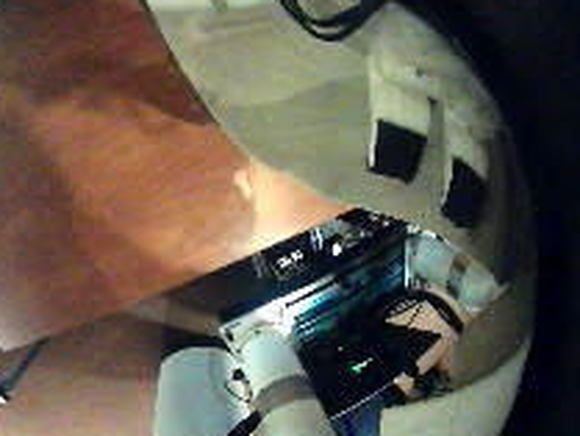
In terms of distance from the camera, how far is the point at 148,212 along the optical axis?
0.204 m

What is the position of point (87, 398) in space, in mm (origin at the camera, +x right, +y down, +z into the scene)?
(-1437, 1496, 685)

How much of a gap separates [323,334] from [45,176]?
1.899 feet

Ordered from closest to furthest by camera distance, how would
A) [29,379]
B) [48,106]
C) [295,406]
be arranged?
[48,106] < [295,406] < [29,379]

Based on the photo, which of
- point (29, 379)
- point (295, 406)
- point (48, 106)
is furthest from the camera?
point (29, 379)

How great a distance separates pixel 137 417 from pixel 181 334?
1231 millimetres

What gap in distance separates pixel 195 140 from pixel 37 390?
2460 millimetres

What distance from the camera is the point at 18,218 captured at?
0.110 meters

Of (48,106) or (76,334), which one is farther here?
(76,334)

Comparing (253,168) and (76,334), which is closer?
(253,168)

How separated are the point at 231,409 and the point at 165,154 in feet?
3.375

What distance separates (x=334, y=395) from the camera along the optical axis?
0.368 m

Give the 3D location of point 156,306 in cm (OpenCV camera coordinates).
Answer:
(-66.7, 47.0, 87.5)

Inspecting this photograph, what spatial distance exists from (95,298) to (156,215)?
156 millimetres

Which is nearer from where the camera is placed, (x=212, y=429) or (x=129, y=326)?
(x=212, y=429)

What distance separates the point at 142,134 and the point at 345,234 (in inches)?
28.42

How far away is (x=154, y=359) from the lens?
921 mm

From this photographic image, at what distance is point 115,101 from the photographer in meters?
0.169

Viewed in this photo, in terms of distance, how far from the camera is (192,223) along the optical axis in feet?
0.759

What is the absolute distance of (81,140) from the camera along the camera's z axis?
154 millimetres

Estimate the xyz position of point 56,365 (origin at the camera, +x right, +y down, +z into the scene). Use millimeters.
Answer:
(-1510, 1043, 548)

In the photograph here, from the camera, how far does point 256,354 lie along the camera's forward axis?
31.0 centimetres

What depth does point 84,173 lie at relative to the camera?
0.160 meters
